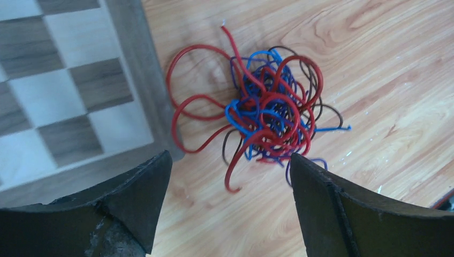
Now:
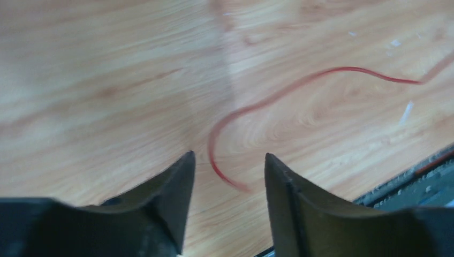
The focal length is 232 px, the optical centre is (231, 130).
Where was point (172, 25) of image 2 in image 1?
hidden
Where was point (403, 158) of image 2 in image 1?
hidden
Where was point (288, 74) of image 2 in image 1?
[251, 213]
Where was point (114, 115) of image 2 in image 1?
out of view
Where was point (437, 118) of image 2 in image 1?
[414, 186]
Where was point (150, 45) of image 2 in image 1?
hidden
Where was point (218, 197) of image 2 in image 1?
out of view
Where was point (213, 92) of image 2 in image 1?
[189, 247]
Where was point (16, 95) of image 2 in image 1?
out of view
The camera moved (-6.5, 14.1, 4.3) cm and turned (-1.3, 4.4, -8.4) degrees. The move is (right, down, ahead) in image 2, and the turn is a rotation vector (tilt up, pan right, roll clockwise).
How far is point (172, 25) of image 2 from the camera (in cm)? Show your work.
In image 1: hidden, so can't triangulate
Depth ≈ 16.7 cm
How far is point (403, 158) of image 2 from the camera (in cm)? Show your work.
In image 1: hidden, so can't triangulate
Depth ≈ 35.5 cm
